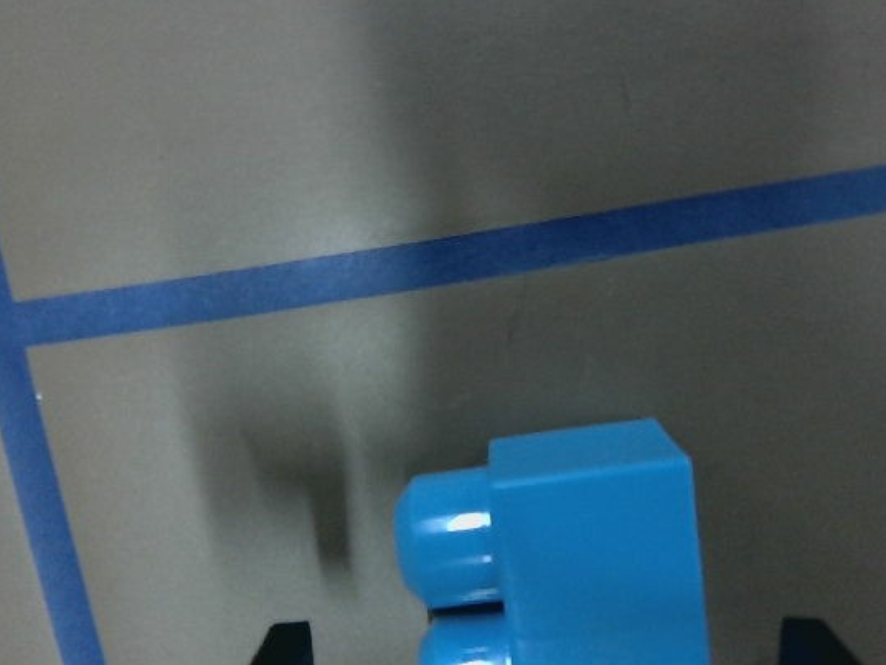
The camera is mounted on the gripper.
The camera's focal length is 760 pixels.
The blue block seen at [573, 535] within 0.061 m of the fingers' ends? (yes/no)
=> yes
